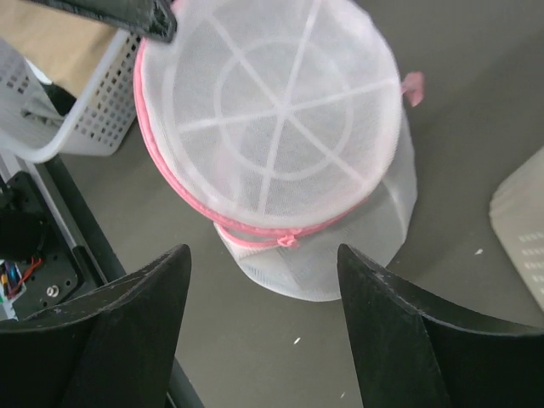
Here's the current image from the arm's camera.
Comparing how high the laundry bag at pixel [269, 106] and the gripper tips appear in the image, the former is higher.
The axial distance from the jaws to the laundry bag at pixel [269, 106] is 99 millimeters.
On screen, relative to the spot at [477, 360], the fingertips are higher.
